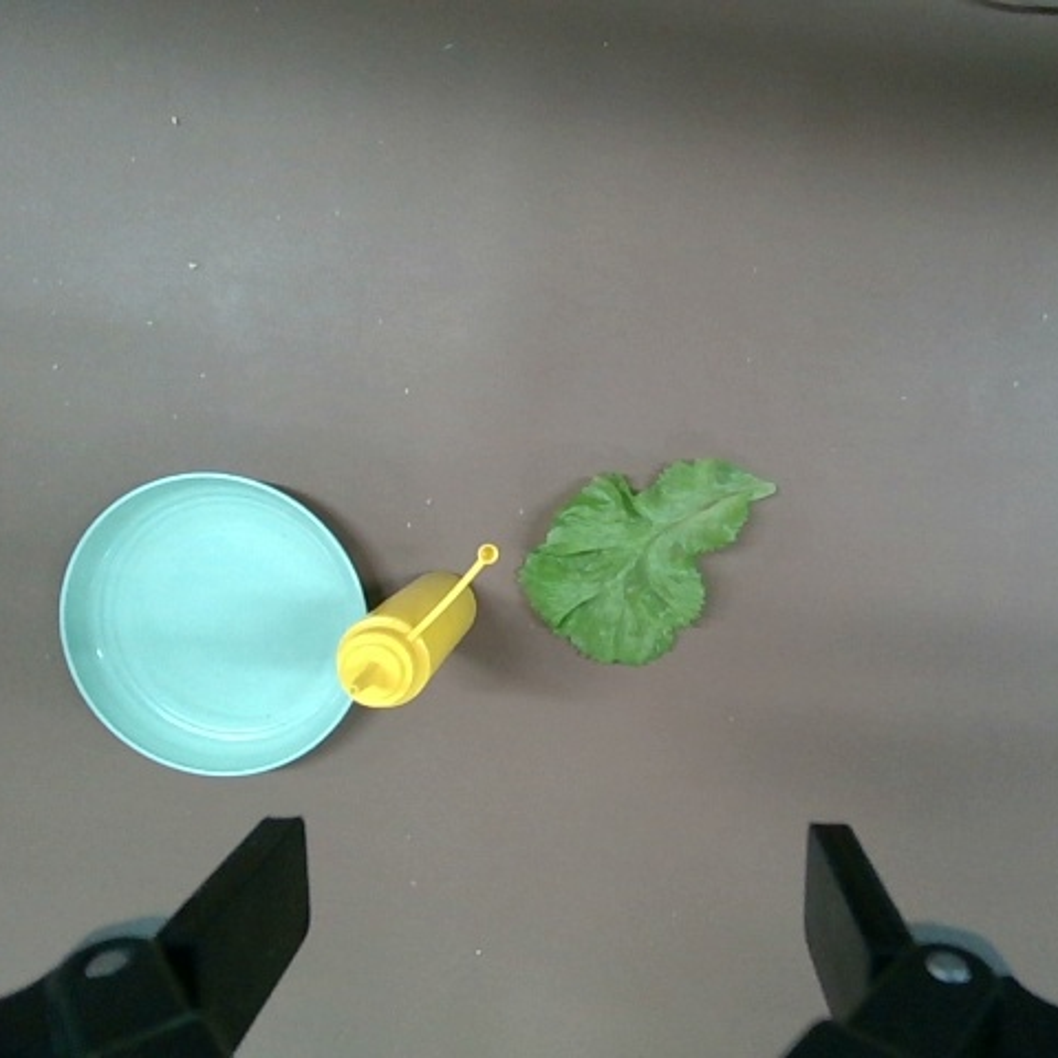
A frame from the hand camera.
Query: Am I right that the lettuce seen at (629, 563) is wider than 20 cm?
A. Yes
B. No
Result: B
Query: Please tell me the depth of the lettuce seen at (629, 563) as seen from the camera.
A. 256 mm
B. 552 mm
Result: B
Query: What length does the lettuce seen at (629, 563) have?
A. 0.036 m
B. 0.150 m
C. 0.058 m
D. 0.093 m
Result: B
